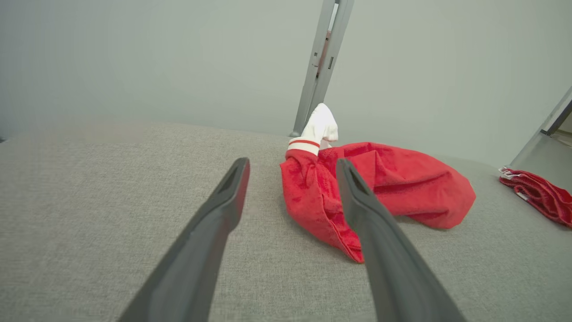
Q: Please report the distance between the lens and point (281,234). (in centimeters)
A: About 23.3 cm from the camera.
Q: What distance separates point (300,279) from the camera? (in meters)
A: About 0.197 m.
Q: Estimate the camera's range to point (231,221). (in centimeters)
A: Close to 8.0 cm.
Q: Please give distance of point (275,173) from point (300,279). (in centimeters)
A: ~15.1 cm
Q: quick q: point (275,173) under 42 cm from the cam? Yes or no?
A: Yes
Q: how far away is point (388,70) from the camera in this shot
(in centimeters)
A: Estimated at 68.4 cm.
